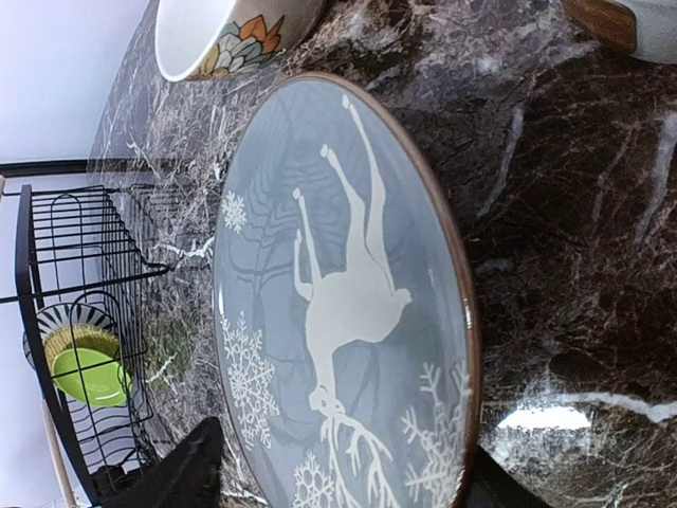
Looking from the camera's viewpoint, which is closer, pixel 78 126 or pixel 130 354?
pixel 130 354

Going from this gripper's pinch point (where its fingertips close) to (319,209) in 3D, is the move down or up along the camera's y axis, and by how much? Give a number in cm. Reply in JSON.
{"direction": "up", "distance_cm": 7.0}

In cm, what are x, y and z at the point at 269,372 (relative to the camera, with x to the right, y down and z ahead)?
(-3.2, 6.4, 18.8)

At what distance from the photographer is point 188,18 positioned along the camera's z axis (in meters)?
0.173

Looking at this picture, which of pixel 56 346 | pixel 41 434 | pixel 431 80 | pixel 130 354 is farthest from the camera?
pixel 41 434

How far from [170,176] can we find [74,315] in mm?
392

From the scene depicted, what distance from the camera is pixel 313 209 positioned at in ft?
0.481

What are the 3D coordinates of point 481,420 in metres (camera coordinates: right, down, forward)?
(0.062, 0.067, 0.127)

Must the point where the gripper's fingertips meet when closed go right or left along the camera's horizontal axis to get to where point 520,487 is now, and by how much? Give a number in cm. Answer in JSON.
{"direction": "right", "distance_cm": 3.8}

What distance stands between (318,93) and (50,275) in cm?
91.7

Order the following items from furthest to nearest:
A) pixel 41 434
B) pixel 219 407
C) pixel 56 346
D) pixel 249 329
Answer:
pixel 41 434 → pixel 56 346 → pixel 219 407 → pixel 249 329

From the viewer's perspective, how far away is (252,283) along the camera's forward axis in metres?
0.193

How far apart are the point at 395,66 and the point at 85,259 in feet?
3.058

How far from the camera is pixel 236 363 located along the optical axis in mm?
212

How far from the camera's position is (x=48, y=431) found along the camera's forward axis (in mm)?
471

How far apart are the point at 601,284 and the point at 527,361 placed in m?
0.038

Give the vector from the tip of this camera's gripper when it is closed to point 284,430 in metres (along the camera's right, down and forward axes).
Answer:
(-0.024, 0.041, 0.082)

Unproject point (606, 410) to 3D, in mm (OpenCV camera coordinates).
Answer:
(94, 53, 90)

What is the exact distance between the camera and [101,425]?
2.322ft

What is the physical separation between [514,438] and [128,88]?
57.4cm

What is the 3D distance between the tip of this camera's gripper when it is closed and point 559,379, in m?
0.081

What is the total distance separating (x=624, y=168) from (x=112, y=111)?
26.23 inches

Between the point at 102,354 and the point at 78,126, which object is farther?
the point at 78,126

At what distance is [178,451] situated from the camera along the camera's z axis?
0.235 ft

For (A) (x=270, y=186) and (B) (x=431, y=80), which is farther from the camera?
(A) (x=270, y=186)

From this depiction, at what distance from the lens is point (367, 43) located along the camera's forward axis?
0.144 m

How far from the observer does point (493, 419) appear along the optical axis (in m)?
0.122
